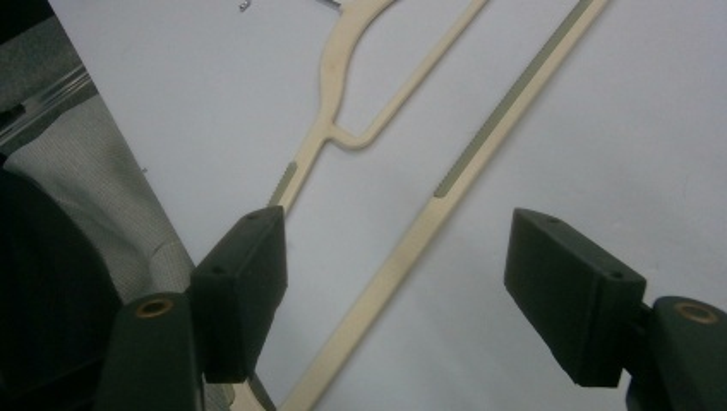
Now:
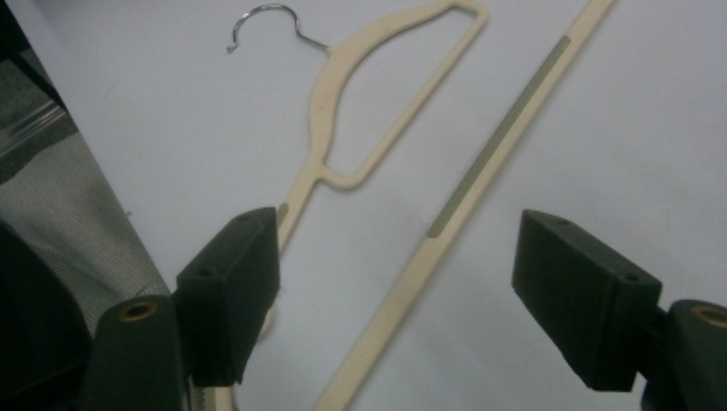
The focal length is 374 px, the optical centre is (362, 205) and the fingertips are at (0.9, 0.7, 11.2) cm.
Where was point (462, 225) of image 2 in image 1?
[469, 186]
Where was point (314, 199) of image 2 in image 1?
[323, 158]
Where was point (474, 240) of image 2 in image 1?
[480, 201]
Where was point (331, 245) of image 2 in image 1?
[338, 204]
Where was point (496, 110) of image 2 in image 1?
[509, 72]
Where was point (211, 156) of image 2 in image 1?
[223, 115]
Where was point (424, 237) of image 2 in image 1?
[430, 196]
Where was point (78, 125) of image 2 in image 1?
[96, 85]
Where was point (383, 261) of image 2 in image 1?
[388, 220]
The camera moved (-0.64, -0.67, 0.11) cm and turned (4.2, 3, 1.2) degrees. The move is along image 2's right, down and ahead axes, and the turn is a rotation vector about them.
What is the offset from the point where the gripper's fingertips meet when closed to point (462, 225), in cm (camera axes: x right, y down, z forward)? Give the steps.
Match in image 1: (469, 186)
Lens distortion: small
With the camera's turn undone = (469, 186) rotated by (-4.2, -3, -1.2) degrees = (448, 212)
Shift in x = 448 - 462 = -14 px
Pixels from centre = 448 - 362 = 86 px
Depth = (focal length × move right - pixels from centre × move ahead) / shift = (374 × (-0.64) - 86 × 0.11) / (-14) = (-239.36 - 9.46) / (-14) = -248.82 / (-14) = 17.8 cm
Right of the camera = (x - centre x) × depth / focal length = (462 - 362) × 17.8 / 374 = 4.8 cm
Down from the camera = (y - centre y) × depth / focal length = (225 - 205) × 17.8 / 374 = 1.0 cm
From the fingertips = (right, down, depth) - fingertips = (4.8, 1.0, 17.8) - (0.9, 0.7, 11.2) = (3.9, 0.3, 6.6) cm
Is that point where the fingertips would close? no
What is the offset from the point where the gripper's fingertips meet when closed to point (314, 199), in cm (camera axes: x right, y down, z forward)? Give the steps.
Match in image 1: (323, 158)
Lens distortion: small
With the camera's turn undone = (323, 158) rotated by (-4.2, -3, -1.2) degrees = (303, 186)
Shift in y = 186 - 199 = -13 px
Pixels from centre = 186 - 205 = -19 px
Depth = (focal length × move down - pixels from centre × move ahead) / shift = (374 × (-0.67) - (-19) × 0.11) / (-13) = (-250.58 - (-2.09)) / (-13) = -248.49 / (-13) = 19.1 cm
Right of the camera = (x - centre x) × depth / focal length = (314 - 362) × 19.1 / 374 = -2.5 cm
Down from the camera = (y - centre y) × depth / focal length = (199 - 205) × 19.1 / 374 = -0.3 cm
From the fingertips = (right, down, depth) - fingertips = (-2.5, -0.3, 19.1) - (0.9, 0.7, 11.2) = (-3.4, -1.0, 7.9) cm
Is that point where the fingertips would close? no
